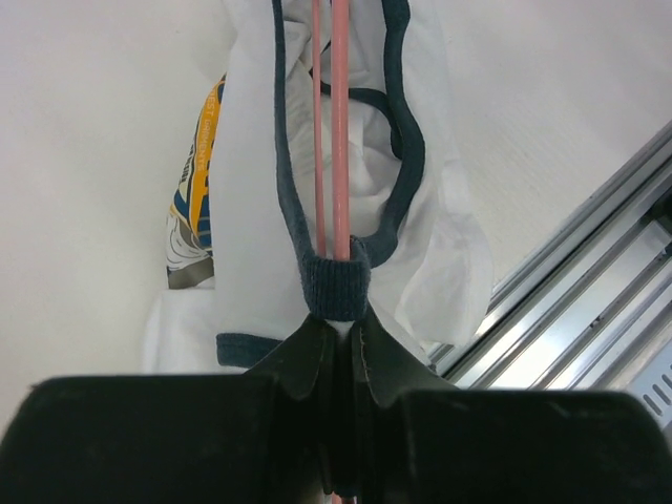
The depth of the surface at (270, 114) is 235 millimetres.
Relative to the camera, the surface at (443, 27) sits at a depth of 344 millimetres.
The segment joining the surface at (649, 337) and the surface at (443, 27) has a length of 298 millimetres.
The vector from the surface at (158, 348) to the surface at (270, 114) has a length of 159 millimetres.
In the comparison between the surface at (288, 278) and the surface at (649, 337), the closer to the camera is the surface at (288, 278).
